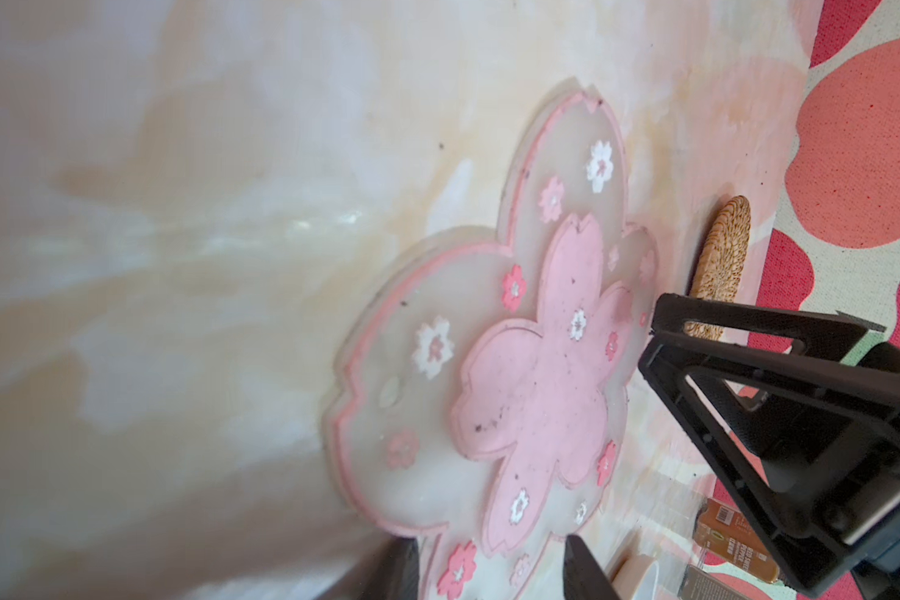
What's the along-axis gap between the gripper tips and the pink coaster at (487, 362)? About 2.4 cm
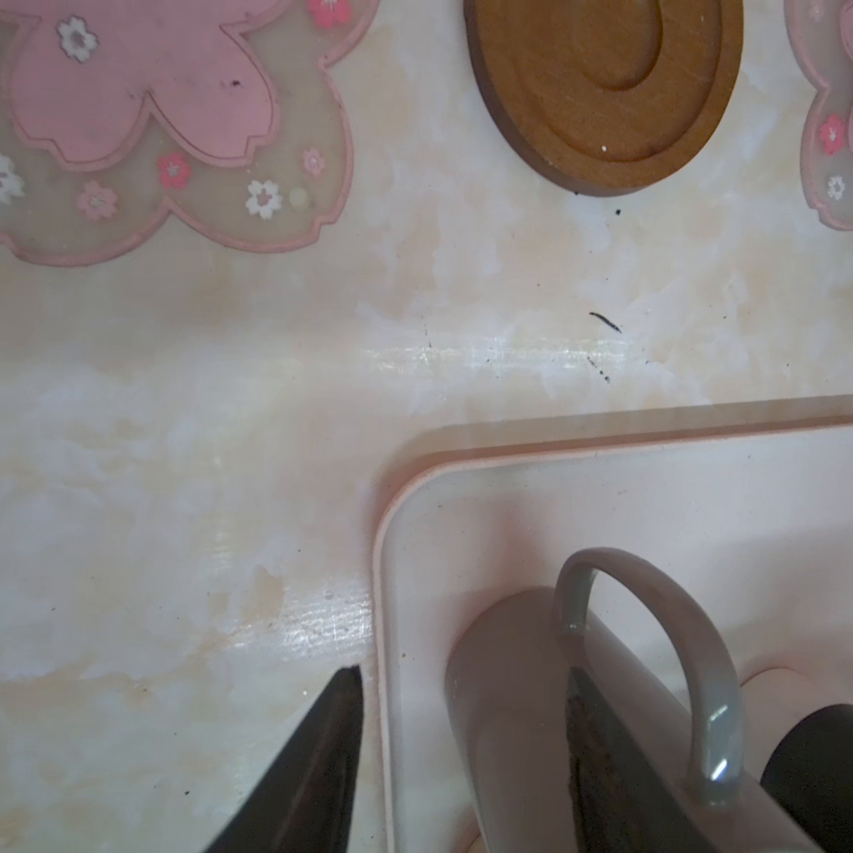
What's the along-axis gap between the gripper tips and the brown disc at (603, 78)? About 15.4 cm
